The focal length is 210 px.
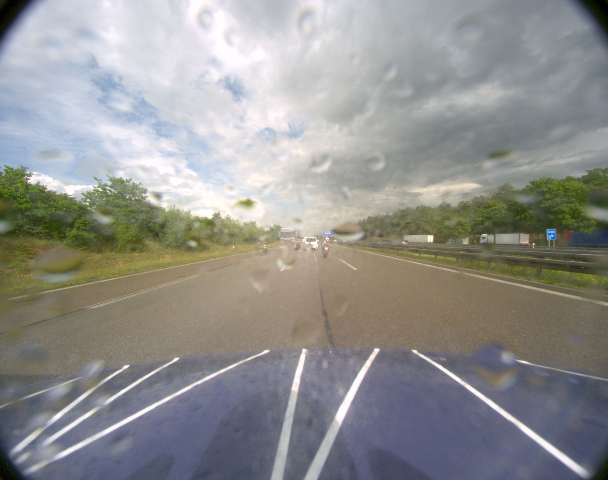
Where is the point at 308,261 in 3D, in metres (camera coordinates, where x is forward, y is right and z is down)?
(16.60, 0.22, 1.46)

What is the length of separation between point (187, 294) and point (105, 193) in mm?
23273

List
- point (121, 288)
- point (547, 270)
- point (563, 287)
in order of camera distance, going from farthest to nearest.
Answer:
1. point (121, 288)
2. point (547, 270)
3. point (563, 287)

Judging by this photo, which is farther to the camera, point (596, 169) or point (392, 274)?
point (596, 169)

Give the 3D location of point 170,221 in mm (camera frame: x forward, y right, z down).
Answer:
(25699, -16223, -2485)

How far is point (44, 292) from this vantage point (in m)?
7.72

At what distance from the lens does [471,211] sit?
7595 cm

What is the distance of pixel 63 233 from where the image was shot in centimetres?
1624

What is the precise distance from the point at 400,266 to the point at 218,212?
40840 mm

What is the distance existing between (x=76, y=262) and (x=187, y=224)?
12.9 meters

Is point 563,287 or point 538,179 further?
point 538,179

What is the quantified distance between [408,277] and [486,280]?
319 centimetres

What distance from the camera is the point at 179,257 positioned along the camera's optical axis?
2365 centimetres

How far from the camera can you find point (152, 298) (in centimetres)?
654

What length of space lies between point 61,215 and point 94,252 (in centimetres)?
324

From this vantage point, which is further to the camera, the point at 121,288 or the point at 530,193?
the point at 530,193

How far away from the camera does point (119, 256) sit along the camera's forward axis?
18221 millimetres

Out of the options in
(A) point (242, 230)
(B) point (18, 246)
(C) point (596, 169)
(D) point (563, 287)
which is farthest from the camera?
(C) point (596, 169)

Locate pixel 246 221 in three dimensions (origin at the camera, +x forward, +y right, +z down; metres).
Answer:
(67.10, -18.58, -6.43)

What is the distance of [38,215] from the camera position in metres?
13.8

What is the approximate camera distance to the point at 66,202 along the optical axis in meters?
15.0

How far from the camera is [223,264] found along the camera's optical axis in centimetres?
1572

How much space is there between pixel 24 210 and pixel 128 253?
267 inches
